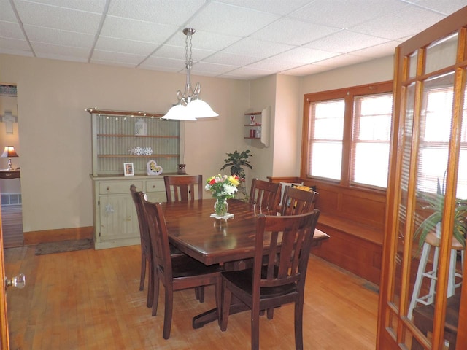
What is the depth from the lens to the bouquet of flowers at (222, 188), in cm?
300.0
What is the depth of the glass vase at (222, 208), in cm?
309.4
